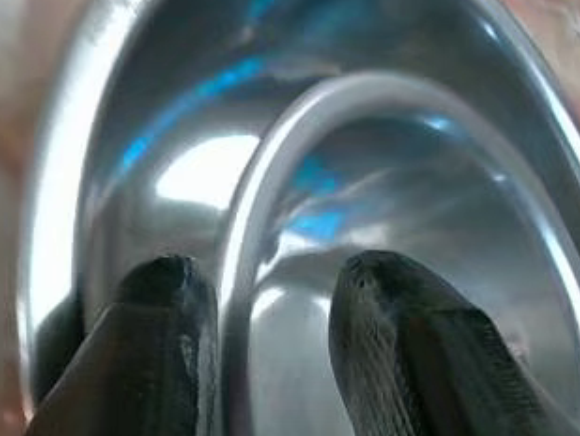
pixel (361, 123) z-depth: 152 mm
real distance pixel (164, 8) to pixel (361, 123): 44 mm
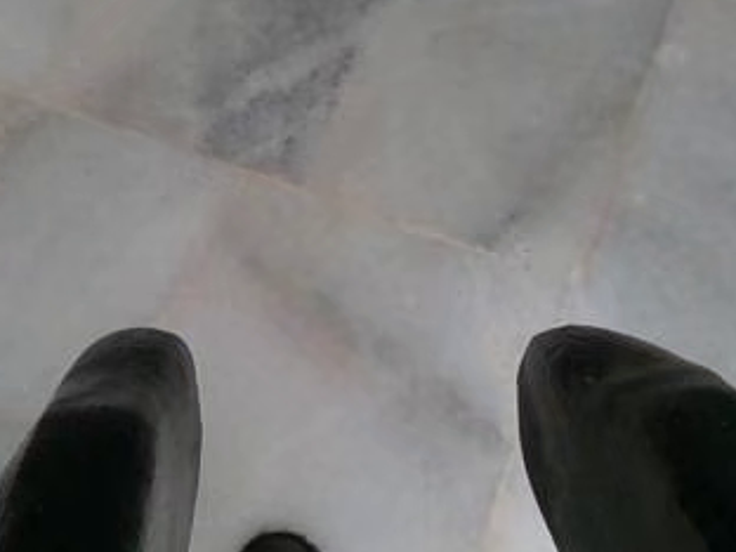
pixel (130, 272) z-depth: 674 mm
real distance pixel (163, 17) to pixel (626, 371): 685 mm
